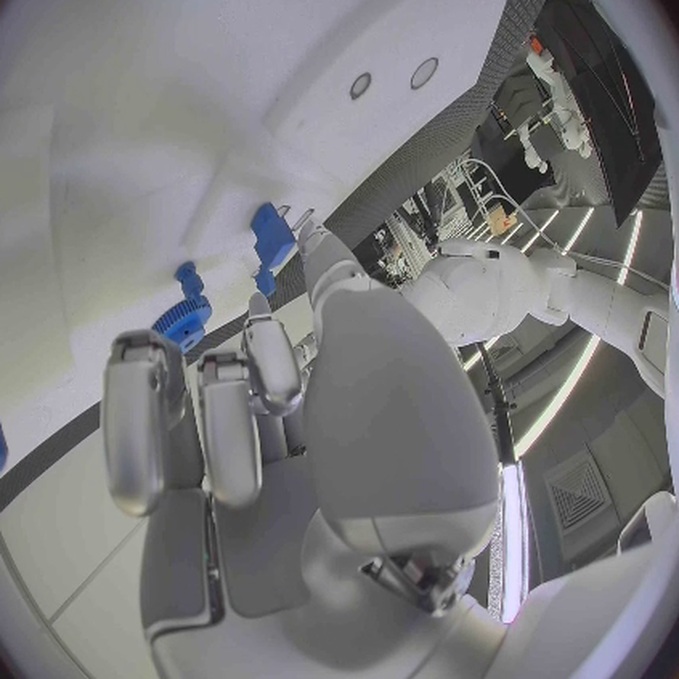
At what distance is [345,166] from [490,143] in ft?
12.146

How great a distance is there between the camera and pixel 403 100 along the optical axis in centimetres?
10.4

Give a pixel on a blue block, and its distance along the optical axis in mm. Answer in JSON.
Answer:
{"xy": [275, 236], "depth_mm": 113}

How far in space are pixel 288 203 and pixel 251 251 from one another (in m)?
0.052

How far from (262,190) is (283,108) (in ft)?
0.145

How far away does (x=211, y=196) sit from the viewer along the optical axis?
8.1 cm

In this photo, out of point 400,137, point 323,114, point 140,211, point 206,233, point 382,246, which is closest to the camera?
point 140,211

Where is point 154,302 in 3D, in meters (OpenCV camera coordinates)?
(-0.120, -0.018, 0.109)

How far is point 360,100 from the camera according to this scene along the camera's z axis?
8.4 cm

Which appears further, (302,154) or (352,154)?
(352,154)

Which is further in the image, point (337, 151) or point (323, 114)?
point (337, 151)

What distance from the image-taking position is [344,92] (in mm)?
73

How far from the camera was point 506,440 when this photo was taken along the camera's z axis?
53.7 cm

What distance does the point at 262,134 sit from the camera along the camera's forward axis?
0.236 feet

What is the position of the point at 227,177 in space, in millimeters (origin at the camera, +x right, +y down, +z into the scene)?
(-50, -58, 78)

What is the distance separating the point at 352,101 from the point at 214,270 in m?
0.131

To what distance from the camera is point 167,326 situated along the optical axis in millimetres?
131

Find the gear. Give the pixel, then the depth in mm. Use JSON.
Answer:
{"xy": [190, 307], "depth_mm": 141}

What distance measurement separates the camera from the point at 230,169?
0.076 metres
